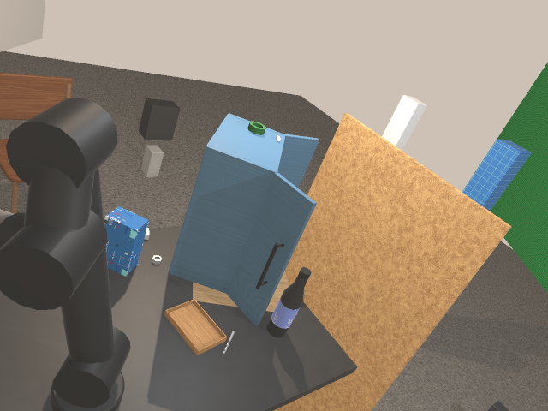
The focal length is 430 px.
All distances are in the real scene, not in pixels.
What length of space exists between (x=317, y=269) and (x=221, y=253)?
69.6 centimetres

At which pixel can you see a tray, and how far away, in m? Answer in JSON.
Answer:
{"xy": [195, 326], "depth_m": 1.158}

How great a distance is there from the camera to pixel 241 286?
1254mm

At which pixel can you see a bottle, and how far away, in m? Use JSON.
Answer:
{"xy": [288, 305], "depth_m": 1.172}

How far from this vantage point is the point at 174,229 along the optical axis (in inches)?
58.44

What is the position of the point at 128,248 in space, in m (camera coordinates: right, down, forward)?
(-0.400, 0.118, 1.180)

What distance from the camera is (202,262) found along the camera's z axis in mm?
1263

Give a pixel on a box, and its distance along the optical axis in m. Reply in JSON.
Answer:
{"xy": [124, 240], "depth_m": 1.170}

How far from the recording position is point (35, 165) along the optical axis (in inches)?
23.00

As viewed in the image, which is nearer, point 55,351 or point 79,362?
point 79,362

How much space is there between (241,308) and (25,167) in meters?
0.807

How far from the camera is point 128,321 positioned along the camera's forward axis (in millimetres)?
1100

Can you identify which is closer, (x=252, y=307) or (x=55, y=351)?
(x=55, y=351)

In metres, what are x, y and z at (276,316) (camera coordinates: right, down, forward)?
(0.008, 0.310, 1.205)

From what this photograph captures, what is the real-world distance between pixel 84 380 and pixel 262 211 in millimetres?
567

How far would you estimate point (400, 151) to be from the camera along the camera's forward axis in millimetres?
1494

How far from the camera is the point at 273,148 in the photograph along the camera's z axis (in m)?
1.237

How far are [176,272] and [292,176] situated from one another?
504 mm

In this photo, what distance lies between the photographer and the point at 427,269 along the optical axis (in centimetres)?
143.9

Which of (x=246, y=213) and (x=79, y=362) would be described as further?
(x=246, y=213)
